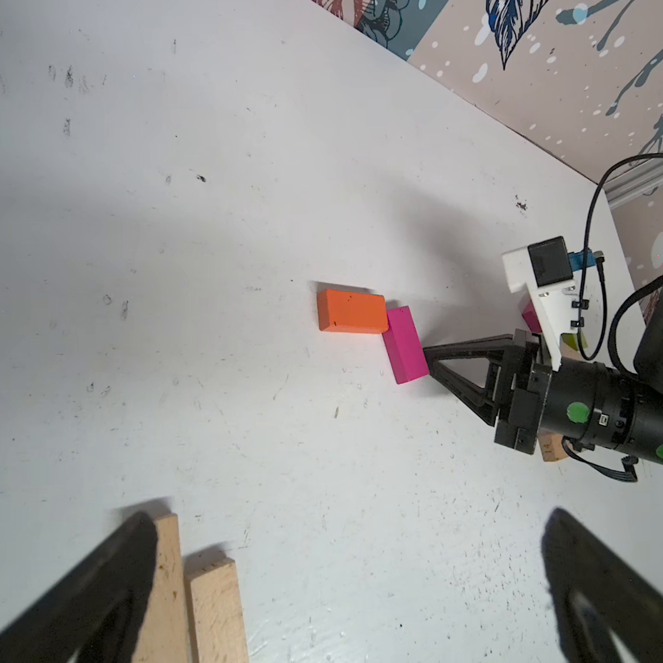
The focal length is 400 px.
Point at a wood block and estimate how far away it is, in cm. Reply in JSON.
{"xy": [215, 585], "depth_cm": 21.1}
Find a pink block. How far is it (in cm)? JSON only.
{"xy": [402, 341], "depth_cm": 33.8}
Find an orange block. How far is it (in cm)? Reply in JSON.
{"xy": [351, 312], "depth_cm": 31.6}
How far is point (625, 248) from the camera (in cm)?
81.8
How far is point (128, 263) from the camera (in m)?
0.248
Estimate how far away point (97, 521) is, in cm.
20.2
